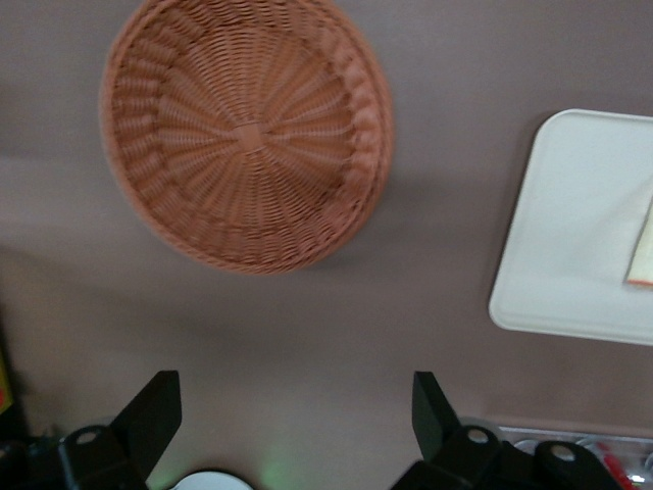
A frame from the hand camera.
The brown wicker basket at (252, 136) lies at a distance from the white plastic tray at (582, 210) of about 38 cm.
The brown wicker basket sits 44 cm from the camera.
